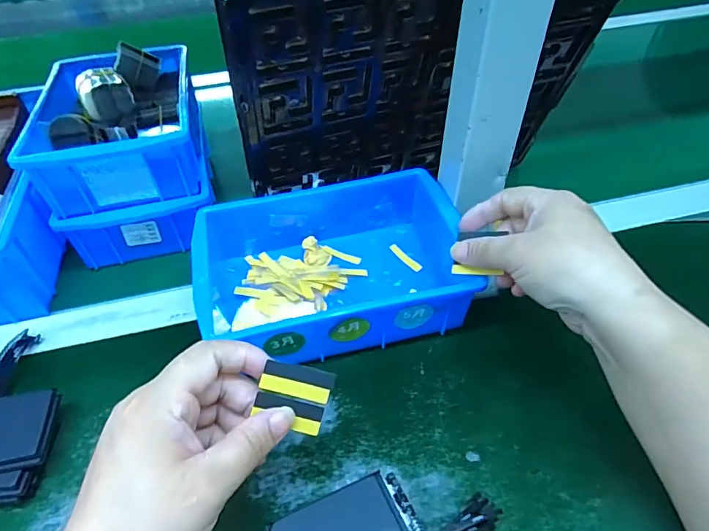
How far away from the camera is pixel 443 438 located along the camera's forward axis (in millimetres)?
305

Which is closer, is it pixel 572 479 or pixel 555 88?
pixel 572 479

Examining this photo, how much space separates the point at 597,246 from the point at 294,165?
25.3 cm

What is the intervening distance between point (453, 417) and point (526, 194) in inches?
6.13

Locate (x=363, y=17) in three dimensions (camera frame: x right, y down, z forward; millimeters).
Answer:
(5, -163, 301)

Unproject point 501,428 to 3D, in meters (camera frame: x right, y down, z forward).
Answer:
(0.097, 0.109, 0.309)

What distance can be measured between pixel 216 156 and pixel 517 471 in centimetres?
46.5

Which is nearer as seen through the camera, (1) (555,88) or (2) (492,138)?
(2) (492,138)

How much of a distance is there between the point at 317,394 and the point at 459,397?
0.131m

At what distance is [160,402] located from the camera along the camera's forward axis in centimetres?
19.6

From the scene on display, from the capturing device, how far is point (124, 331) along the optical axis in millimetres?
374

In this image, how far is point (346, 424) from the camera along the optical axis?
0.312 metres

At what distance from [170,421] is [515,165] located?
17.98 inches

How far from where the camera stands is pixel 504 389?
0.332 metres

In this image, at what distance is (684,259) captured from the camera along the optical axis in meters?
0.463

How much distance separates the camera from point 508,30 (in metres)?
0.274

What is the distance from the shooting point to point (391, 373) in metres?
0.341

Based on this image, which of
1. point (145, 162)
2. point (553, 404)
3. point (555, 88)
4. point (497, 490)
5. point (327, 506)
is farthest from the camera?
point (555, 88)

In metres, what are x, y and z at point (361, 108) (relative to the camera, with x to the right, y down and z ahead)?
(0.005, -0.126, 0.368)

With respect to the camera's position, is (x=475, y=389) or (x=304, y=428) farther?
(x=475, y=389)

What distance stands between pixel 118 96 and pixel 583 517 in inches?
18.71

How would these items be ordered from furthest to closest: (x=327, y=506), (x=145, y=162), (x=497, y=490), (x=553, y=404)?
1. (x=145, y=162)
2. (x=553, y=404)
3. (x=497, y=490)
4. (x=327, y=506)

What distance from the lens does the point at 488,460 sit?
0.965 feet
